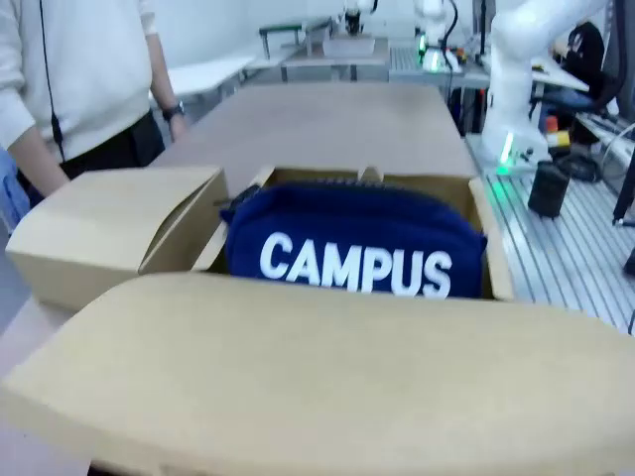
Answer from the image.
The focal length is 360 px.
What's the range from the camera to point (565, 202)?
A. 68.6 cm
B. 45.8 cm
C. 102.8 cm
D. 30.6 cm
A. 68.6 cm
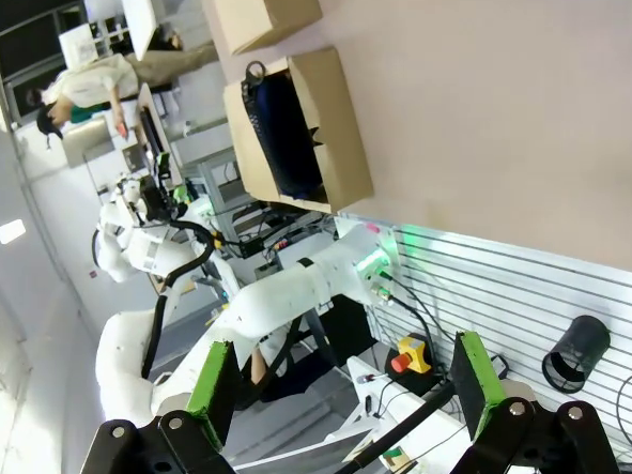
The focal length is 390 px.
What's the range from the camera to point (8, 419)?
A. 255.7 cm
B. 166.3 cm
B. 166.3 cm
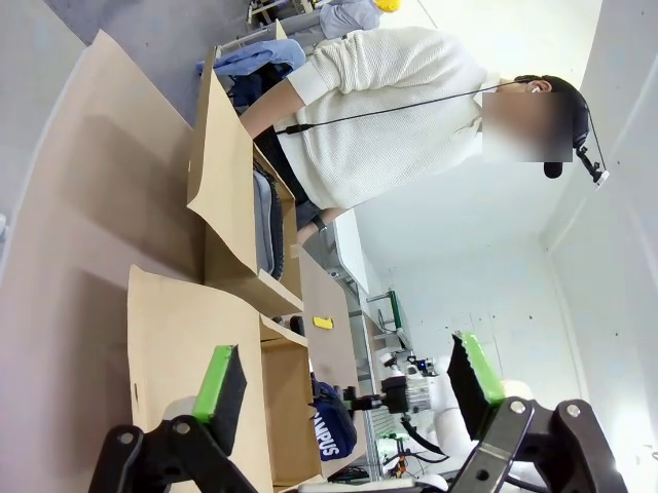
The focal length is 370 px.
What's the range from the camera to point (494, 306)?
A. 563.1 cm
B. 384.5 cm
B. 384.5 cm
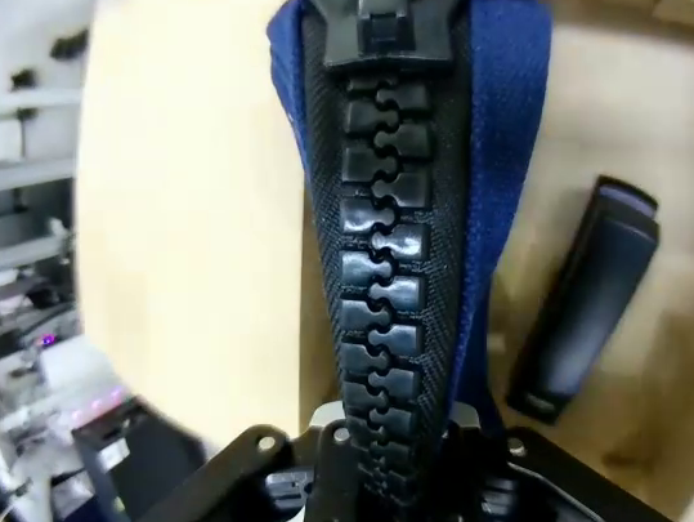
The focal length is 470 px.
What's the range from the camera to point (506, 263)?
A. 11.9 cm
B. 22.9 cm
B. 22.9 cm
